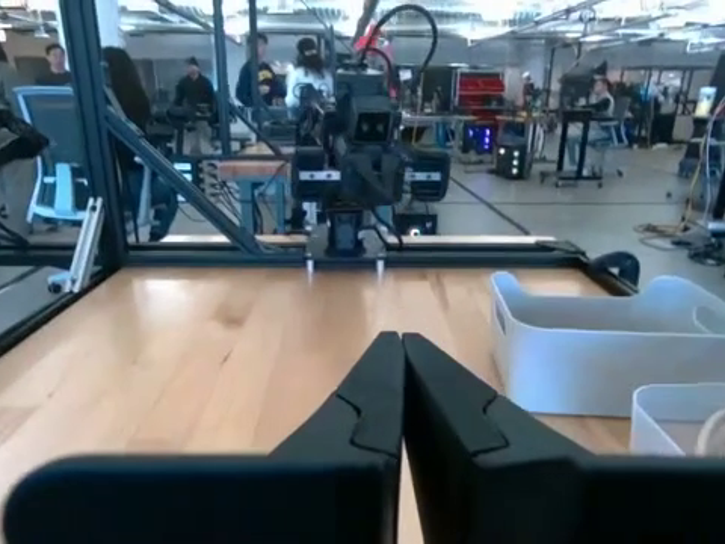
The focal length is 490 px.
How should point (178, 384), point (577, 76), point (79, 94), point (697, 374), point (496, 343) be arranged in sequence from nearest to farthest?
point (697, 374) < point (178, 384) < point (496, 343) < point (79, 94) < point (577, 76)

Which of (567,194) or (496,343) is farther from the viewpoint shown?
(567,194)

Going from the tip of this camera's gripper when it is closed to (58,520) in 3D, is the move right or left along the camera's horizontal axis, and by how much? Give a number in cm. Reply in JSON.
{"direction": "left", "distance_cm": 3.1}

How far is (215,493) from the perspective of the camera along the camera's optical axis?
0.034m

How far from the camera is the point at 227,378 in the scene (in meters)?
0.457

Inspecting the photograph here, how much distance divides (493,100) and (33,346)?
4951 millimetres

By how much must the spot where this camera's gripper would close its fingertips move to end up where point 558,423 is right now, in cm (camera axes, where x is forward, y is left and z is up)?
(29.0, -15.0, -10.5)

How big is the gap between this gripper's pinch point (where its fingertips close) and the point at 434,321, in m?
0.482

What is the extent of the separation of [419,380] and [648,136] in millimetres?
5596

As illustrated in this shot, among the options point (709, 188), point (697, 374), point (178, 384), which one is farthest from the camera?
point (709, 188)

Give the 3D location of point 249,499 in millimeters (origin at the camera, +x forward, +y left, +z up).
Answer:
(34, 8, -16)

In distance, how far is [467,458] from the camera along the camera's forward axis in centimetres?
6.2

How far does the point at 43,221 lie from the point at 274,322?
2.605 m

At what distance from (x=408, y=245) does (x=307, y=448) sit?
77.4cm

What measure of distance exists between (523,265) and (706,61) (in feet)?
16.419

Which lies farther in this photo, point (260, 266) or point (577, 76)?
point (577, 76)

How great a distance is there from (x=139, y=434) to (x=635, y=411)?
0.349 metres

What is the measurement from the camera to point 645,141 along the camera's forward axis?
4.777 metres

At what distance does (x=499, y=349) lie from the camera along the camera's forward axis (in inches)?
18.41

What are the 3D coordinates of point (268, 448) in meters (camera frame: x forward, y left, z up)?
(0.367, 0.071, -0.132)

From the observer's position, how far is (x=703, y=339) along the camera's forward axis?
0.373m

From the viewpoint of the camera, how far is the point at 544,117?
4803 millimetres

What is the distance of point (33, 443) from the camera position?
0.366m

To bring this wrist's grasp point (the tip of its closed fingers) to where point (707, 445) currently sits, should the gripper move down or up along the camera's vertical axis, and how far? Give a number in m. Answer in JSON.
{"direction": "down", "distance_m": 0.080}

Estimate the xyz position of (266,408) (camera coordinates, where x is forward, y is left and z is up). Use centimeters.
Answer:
(41.4, 8.1, -11.5)

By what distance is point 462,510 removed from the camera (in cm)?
6.5

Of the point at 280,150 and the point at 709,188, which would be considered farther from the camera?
the point at 709,188
